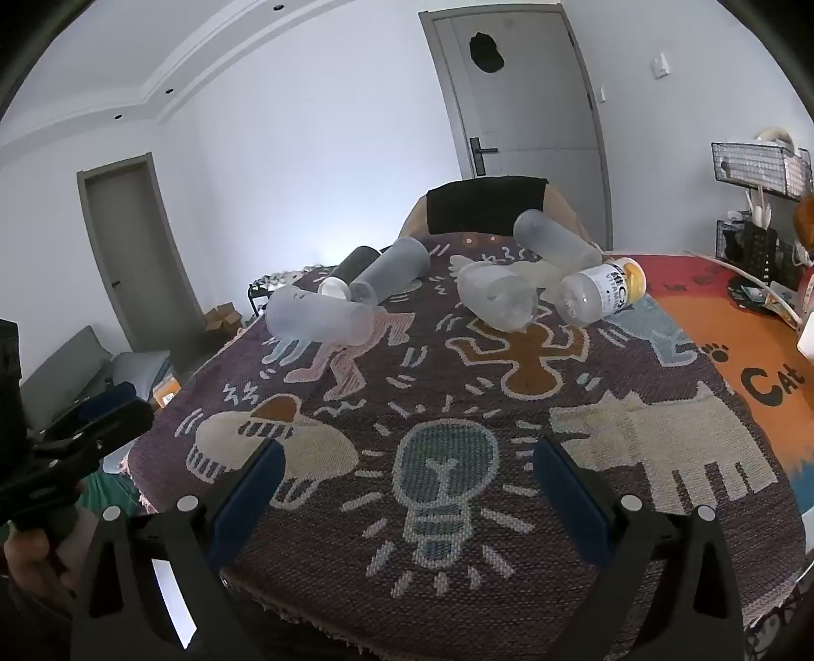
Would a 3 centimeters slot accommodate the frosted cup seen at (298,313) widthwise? no
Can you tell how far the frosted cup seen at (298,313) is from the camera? Approximately 41.6 centimeters.
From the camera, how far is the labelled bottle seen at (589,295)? Depth: 30.3 centimeters.
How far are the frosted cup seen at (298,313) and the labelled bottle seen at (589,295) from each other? I'd say 37.2 centimeters.
